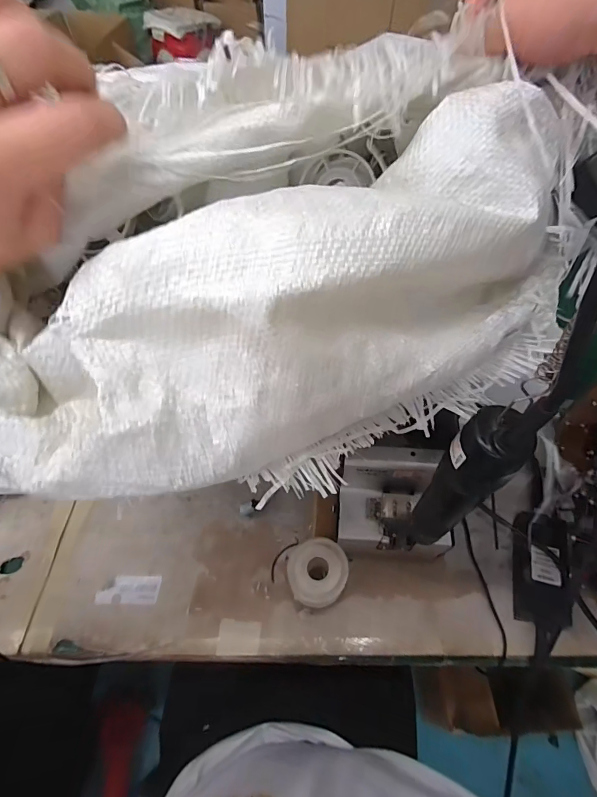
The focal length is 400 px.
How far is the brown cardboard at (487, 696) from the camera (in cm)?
83.4
